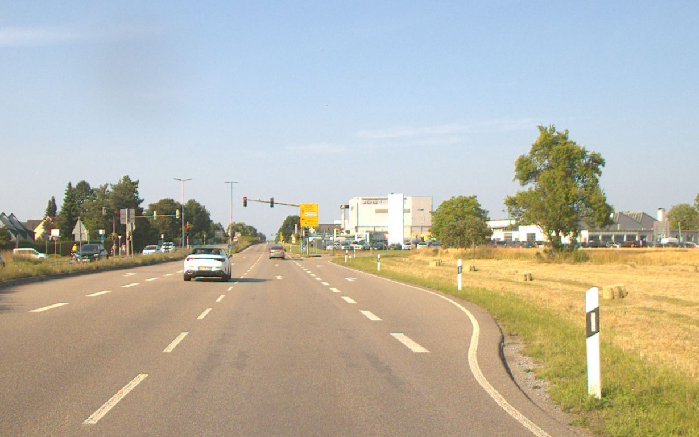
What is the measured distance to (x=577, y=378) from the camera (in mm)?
10879

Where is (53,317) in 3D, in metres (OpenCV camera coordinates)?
(-5.95, 1.90, 18.10)

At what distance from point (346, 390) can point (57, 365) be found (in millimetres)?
3906

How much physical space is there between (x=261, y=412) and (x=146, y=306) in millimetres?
13701

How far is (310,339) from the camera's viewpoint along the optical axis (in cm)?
1495

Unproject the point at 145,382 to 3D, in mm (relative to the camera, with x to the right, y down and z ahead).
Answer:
(-2220, 1706, 9842)

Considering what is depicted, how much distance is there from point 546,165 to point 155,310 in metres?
50.2

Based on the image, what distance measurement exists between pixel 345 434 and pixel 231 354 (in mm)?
5383

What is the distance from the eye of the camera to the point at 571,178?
214 feet

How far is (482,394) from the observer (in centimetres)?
974

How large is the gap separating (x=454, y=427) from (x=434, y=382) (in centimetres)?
247

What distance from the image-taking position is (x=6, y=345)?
1311cm

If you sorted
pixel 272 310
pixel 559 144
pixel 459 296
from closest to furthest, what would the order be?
pixel 272 310, pixel 459 296, pixel 559 144

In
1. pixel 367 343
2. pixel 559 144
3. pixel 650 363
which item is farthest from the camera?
pixel 559 144

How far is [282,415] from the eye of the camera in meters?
8.22

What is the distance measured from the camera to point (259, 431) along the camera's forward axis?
24.7ft

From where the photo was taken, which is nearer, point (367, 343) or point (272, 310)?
point (367, 343)

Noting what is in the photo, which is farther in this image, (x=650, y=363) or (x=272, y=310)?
(x=272, y=310)

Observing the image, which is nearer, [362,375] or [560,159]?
[362,375]

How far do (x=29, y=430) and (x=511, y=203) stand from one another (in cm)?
6494

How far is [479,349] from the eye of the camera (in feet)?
46.1

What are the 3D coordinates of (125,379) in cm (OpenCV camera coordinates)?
(-250, 170, 1006)

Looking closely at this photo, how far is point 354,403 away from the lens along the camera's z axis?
899 cm
